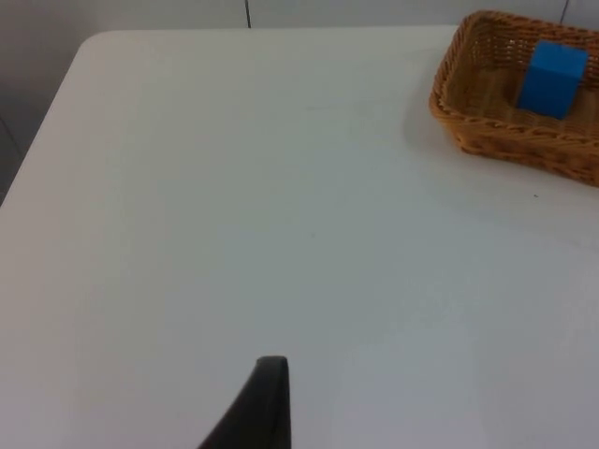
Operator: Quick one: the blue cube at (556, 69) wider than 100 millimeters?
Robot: Nope.
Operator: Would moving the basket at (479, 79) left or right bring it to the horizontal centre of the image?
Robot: Left.
